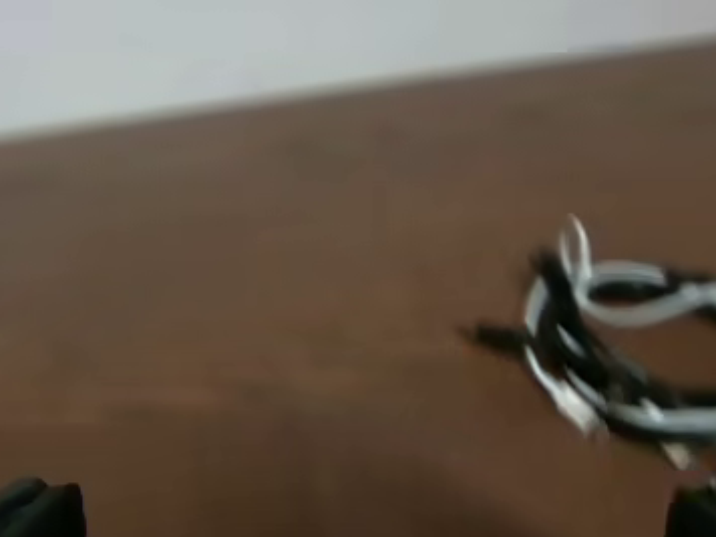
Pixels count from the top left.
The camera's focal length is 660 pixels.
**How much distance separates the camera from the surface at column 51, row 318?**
14.4 inches

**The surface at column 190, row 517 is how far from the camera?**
10.1 inches

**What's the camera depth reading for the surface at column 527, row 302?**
13.1 inches

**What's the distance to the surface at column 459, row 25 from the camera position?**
22.0 inches

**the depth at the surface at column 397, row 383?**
11.8 inches

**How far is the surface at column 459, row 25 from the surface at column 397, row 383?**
14.7 inches

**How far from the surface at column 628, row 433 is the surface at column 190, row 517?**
7.1 inches

